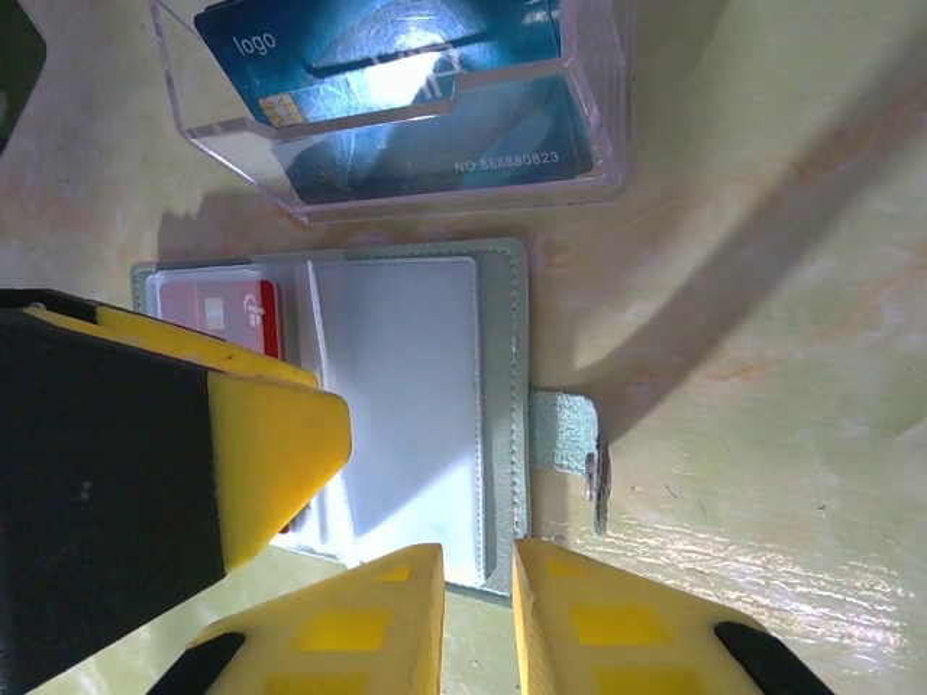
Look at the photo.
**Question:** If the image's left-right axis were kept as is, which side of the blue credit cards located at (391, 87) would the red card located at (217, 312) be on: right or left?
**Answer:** Left

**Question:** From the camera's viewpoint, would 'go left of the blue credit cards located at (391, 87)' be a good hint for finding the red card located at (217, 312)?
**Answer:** Yes

